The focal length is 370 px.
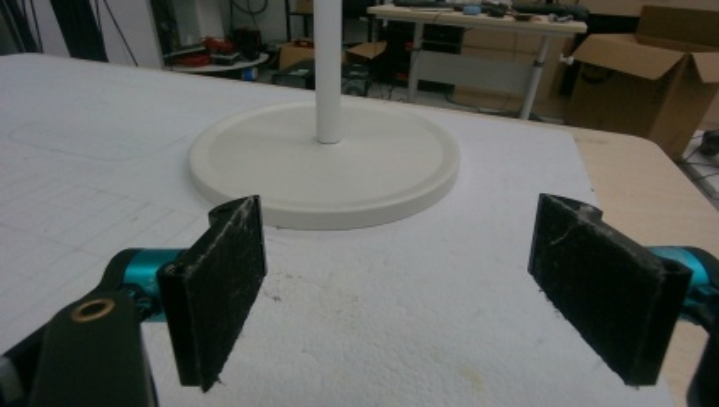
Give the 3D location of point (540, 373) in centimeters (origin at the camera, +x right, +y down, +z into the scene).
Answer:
(7.0, 6.5, 14.0)

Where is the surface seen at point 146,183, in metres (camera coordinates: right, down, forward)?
(-0.144, -0.014, 0.249)

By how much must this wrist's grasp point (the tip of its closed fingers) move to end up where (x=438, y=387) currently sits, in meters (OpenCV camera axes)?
(0.020, 0.059, 0.022)

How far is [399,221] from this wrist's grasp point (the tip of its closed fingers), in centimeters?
11.1

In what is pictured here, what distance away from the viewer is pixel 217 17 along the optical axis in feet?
9.47

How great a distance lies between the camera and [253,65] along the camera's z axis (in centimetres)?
274.6

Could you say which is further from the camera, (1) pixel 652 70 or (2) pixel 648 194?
(1) pixel 652 70

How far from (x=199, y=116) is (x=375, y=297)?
28.6 centimetres

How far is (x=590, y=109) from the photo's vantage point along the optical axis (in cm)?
191.2

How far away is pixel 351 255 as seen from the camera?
0.638 ft

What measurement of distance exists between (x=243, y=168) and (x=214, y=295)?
19.0 centimetres

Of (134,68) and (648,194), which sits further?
(134,68)

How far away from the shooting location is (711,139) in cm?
178.0

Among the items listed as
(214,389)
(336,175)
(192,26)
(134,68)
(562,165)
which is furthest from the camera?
(192,26)

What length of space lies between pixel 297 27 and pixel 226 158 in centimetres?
322.8

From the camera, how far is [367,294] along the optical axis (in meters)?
0.17

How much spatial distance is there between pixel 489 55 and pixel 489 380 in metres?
2.29

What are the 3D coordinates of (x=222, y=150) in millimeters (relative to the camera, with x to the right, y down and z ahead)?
(-100, -40, 272)

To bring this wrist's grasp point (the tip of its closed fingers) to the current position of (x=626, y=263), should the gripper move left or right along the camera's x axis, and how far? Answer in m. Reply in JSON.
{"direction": "right", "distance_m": 0.039}

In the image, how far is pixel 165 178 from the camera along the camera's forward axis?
0.26 metres

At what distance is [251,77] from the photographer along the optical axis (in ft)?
8.94

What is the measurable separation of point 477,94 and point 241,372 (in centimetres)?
253.8

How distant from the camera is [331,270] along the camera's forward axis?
185 mm

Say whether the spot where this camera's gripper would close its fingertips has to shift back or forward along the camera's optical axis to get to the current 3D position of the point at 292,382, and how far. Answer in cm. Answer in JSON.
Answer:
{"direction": "forward", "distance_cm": 2.2}

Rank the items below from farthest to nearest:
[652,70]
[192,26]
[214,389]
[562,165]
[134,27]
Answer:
1. [192,26]
2. [134,27]
3. [652,70]
4. [562,165]
5. [214,389]

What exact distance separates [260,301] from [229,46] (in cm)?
295.5

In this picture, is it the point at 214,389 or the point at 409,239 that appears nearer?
the point at 214,389
